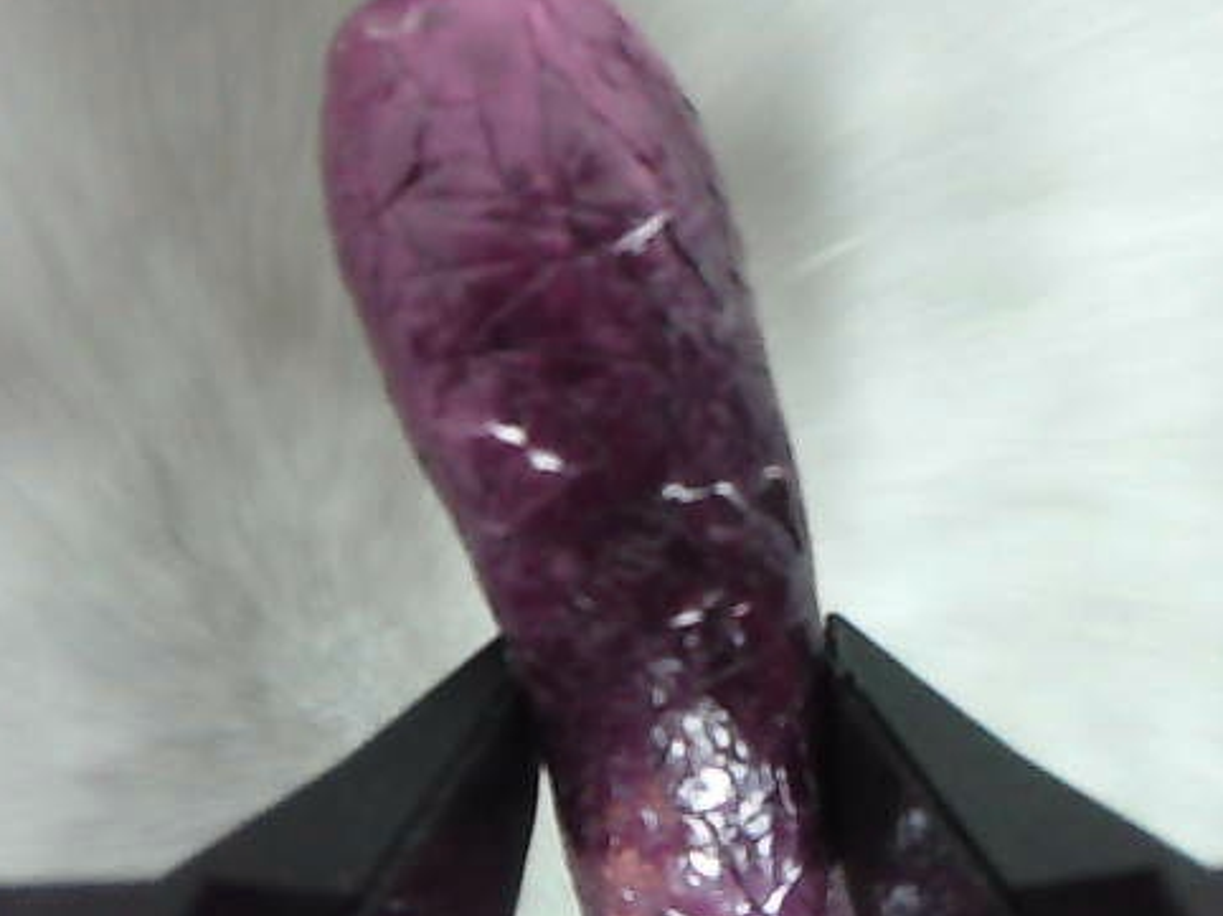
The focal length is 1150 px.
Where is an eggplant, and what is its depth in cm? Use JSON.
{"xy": [615, 549], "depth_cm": 9.9}
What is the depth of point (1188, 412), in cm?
22.1
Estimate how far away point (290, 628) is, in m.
0.180
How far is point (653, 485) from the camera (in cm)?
9.8
